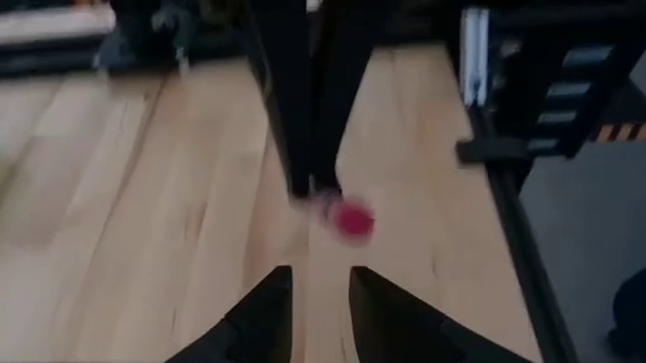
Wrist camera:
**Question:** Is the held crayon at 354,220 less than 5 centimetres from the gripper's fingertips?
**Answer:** Yes

